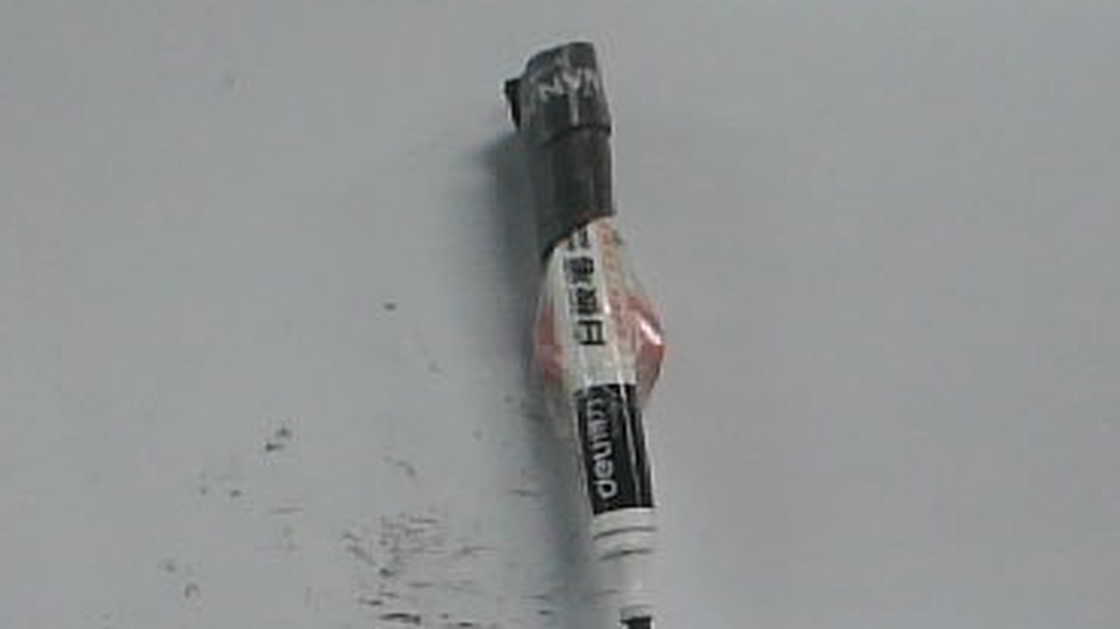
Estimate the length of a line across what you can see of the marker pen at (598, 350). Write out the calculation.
True size ≈ 2.9 cm
Edges: (533, 358), (663, 344)
Apparent size = √((663 - 533)² + (358 - 344)²) = 131 px
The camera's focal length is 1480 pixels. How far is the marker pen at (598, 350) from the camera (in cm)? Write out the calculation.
Depth = focal length · true size / apparent size = 1480 · 2.9 / 131 = 32.8 cm
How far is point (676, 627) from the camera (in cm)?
33.6
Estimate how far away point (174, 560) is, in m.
0.340
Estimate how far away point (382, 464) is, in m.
0.344
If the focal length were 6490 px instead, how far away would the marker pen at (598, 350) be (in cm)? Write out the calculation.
Depth = focal length · true size / apparent size = 6490 · 2.9 / 131 = 143.7 cm
